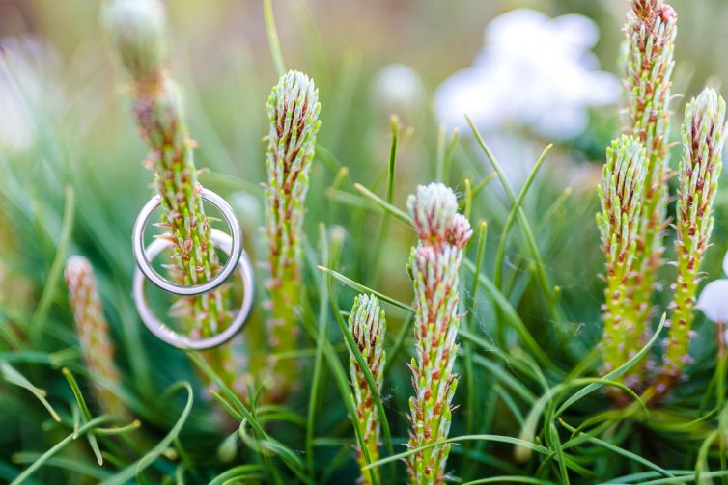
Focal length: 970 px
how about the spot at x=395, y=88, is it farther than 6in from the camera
yes
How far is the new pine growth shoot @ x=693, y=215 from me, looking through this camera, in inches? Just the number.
6.5
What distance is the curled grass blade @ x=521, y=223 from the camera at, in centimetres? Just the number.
18.4
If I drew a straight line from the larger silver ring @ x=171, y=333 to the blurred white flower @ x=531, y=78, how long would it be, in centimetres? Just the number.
16.0
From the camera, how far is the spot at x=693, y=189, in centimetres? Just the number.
16.4
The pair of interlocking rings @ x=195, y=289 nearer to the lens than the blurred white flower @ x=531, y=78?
yes
